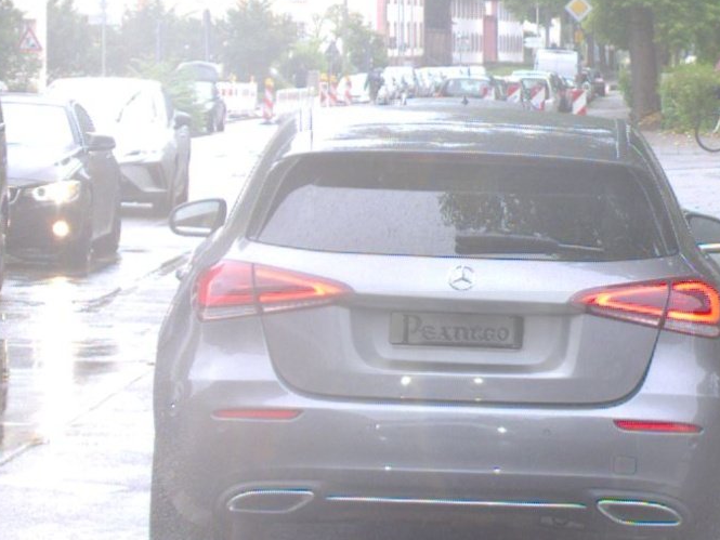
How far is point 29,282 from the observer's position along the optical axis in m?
10.2

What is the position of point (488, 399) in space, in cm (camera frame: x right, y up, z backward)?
(35, -36, -1019)

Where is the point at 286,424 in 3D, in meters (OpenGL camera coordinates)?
(-0.20, -0.42, -10.16)

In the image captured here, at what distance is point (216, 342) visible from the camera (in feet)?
33.6

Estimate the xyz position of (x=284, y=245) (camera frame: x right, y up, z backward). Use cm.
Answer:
(-21, 7, -1020)

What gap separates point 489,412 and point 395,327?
0.35m

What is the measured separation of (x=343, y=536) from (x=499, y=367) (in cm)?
62

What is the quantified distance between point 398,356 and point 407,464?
1.12 feet

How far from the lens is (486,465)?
1010 cm

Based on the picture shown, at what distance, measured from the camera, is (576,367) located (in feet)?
33.5

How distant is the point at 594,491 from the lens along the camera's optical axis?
10.1 metres

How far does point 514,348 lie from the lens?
10.2 metres

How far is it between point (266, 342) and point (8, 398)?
29.4 inches

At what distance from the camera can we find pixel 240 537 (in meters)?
10.2

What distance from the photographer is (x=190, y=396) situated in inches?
401

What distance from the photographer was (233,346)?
10260 mm
